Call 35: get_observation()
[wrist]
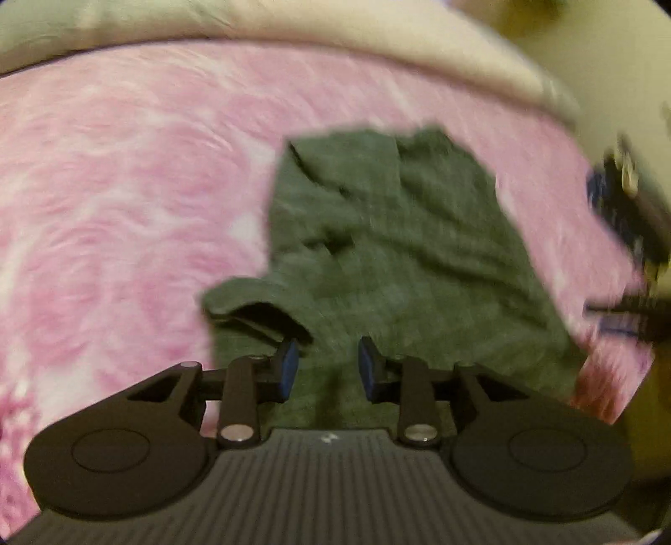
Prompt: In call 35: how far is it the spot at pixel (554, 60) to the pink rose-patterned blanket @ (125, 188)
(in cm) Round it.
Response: 243 cm.

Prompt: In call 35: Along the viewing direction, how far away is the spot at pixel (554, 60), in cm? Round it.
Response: 134 cm.

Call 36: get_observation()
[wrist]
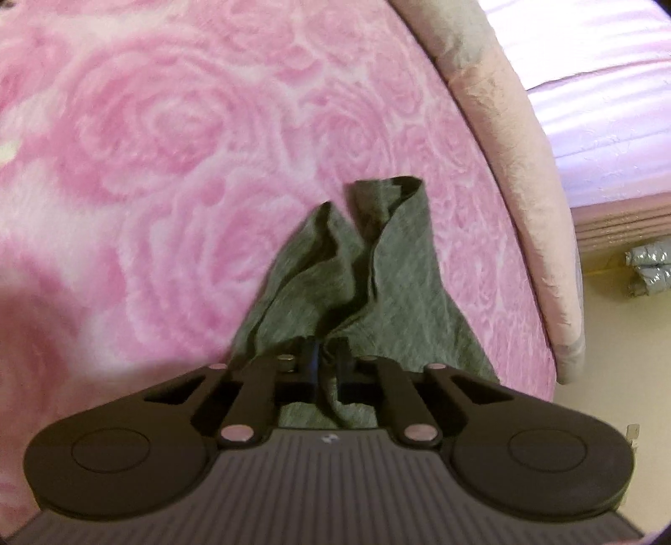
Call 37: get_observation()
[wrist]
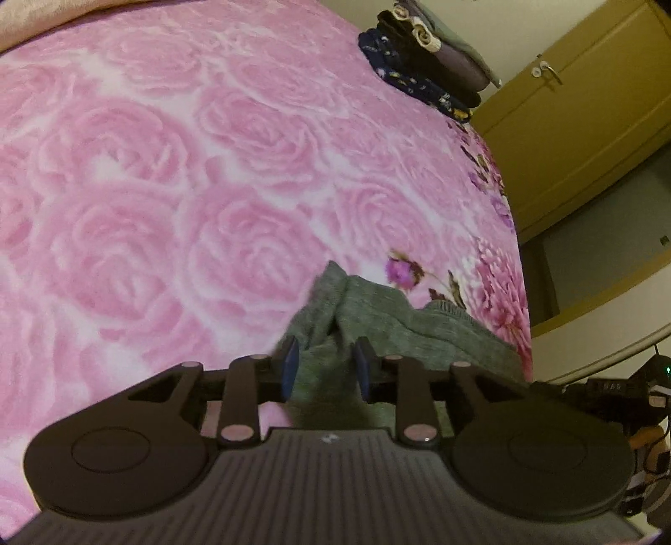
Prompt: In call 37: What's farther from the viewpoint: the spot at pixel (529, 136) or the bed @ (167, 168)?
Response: The spot at pixel (529, 136).

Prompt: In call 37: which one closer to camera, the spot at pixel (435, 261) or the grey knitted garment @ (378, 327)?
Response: The grey knitted garment @ (378, 327).

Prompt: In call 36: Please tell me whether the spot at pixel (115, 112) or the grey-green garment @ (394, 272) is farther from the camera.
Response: The grey-green garment @ (394, 272).

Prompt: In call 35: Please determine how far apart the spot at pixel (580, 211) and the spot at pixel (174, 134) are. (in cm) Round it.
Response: 75 cm.

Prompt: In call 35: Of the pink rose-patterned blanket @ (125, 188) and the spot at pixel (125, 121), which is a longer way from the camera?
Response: The spot at pixel (125, 121).

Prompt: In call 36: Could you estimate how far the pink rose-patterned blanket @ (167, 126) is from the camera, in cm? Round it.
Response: 13 cm.

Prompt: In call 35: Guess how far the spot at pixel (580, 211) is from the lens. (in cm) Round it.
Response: 50 cm.

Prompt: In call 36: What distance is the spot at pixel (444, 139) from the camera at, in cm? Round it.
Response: 39 cm.

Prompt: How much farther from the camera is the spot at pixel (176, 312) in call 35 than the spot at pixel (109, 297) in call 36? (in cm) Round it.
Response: 10 cm.

